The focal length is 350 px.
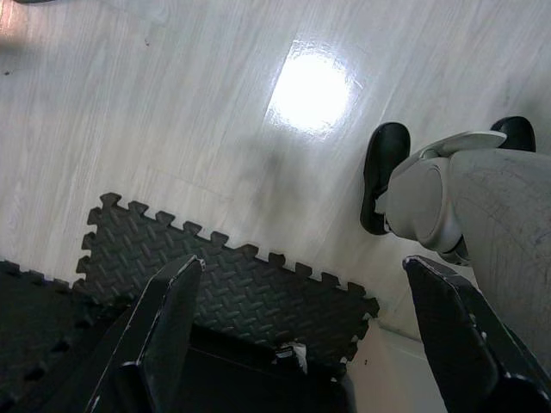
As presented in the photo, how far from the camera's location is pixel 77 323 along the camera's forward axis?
2.006ft

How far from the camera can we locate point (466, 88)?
0.555 meters

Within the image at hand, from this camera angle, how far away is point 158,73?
1.886 ft

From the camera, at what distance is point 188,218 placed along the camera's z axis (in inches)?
24.72

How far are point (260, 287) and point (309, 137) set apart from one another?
28.5cm

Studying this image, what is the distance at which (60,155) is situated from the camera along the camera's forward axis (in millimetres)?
615

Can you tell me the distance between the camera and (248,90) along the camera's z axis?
22.69 inches

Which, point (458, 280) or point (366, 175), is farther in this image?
point (366, 175)

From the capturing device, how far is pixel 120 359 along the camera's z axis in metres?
0.066

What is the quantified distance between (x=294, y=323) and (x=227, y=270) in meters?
0.162

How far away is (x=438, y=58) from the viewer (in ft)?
1.792

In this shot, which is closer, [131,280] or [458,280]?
[458,280]

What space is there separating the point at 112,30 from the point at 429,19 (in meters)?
0.497

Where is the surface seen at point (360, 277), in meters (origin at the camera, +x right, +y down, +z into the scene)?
(0.150, 0.127, 0.641)

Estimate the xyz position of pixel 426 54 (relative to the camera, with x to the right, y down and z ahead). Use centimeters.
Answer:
(23.2, -23.9, 54.5)

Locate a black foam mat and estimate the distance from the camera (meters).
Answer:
(216, 293), 0.654 meters

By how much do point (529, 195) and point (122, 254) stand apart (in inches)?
24.80
